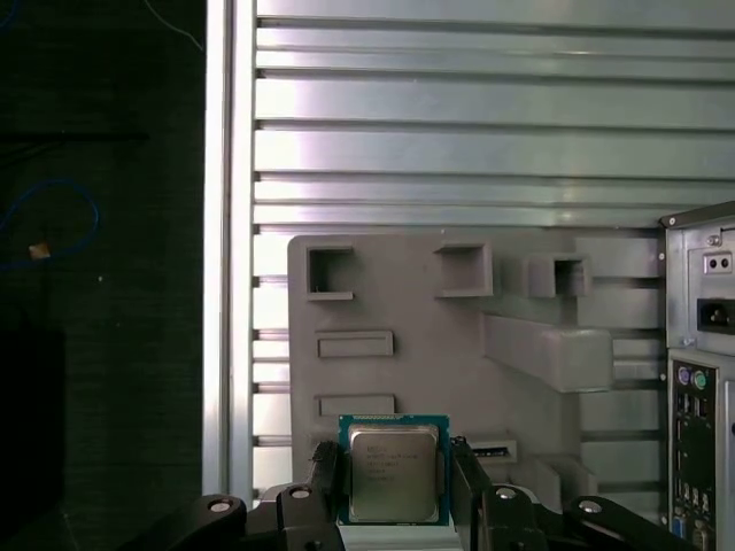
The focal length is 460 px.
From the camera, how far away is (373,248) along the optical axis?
339 millimetres

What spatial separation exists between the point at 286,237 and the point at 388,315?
0.097m

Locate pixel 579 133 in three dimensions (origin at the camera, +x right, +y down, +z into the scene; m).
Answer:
(0.166, -0.116, 0.354)

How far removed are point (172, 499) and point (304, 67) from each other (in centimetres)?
117.2

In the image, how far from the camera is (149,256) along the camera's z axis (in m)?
1.169

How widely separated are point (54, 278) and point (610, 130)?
1.282 metres

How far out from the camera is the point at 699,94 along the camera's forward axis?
1.178ft

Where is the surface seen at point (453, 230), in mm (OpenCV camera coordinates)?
(65, -39, 349)

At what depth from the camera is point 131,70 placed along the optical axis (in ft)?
3.850

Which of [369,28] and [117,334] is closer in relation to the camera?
[369,28]

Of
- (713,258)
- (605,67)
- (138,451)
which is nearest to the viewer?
(713,258)

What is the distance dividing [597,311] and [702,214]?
0.318 ft

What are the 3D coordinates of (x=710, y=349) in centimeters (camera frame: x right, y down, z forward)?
(24.5, 4.9, 32.1)

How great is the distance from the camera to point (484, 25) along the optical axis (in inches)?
13.89

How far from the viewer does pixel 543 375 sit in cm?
21.6

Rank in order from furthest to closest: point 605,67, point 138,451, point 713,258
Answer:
1. point 138,451
2. point 605,67
3. point 713,258

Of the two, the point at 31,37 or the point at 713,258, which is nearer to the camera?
the point at 713,258

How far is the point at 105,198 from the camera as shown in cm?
116.7

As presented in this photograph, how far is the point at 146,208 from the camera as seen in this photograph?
1.171 meters

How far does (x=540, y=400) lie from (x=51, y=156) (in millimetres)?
1321

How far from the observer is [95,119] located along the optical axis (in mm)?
1169

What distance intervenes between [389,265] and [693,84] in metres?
0.285

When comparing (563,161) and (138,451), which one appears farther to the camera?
(138,451)
